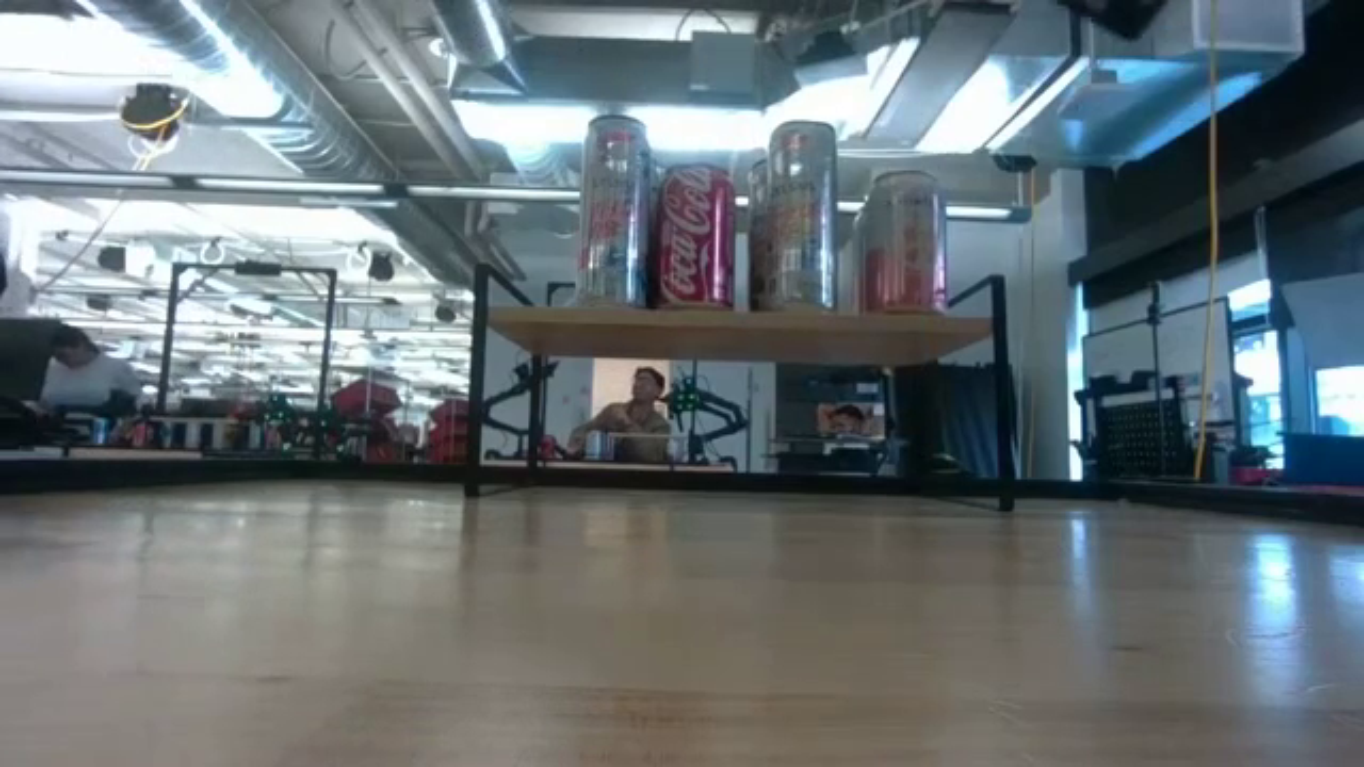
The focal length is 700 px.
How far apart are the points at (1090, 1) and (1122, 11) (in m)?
0.017
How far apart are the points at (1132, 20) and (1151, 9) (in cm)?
1.6
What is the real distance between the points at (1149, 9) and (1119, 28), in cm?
1.8
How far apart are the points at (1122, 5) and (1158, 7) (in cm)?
2.6
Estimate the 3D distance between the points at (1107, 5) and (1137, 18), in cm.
1.8
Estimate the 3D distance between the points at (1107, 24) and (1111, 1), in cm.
1.1
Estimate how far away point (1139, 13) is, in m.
0.343
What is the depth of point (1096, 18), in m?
0.360
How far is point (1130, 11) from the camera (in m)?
0.355
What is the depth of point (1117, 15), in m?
0.355
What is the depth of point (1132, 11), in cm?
35.4
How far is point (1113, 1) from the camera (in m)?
0.357
